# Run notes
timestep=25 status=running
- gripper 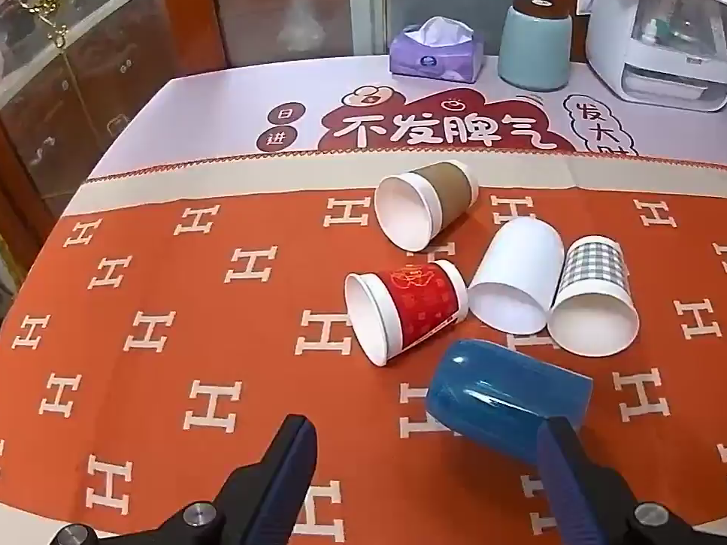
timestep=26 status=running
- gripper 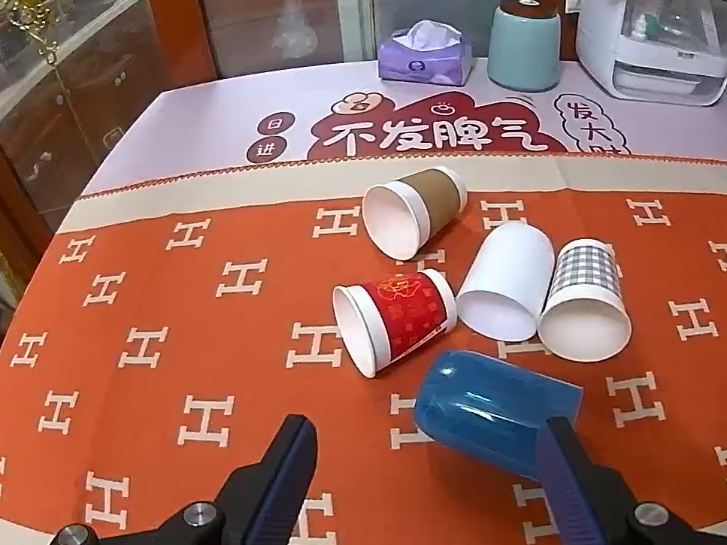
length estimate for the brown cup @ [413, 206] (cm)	10.3
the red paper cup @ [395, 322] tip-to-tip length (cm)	9.6
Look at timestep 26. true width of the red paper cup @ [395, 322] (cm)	6.1
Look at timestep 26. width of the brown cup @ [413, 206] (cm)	6.3
